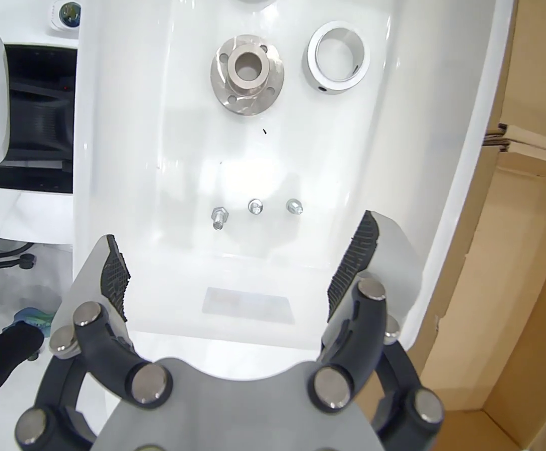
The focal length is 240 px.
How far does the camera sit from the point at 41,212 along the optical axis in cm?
48.2

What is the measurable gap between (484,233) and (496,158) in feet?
0.42

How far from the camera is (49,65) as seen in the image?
1.455ft

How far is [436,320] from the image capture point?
0.20m

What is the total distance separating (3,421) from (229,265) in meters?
1.81

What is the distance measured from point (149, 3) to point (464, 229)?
11.18 inches

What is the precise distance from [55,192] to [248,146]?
545mm

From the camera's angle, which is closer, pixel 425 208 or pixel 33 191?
pixel 425 208

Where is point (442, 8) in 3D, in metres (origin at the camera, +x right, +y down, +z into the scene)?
(0.138, -0.175, 0.192)

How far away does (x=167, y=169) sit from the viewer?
19.5cm

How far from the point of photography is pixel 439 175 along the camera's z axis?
14.4cm

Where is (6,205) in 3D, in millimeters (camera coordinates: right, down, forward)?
(-609, -44, 459)

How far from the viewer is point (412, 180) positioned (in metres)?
0.23

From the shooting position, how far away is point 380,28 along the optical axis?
190mm

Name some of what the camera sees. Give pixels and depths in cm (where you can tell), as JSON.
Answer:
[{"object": "metal flange hub", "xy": [246, 74], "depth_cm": 17.3}, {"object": "silver ring collar", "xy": [336, 57]}, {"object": "clear white tray", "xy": [175, 276]}]

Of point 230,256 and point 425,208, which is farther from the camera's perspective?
point 230,256

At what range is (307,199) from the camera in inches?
8.62

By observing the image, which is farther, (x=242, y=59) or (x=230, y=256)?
(x=230, y=256)
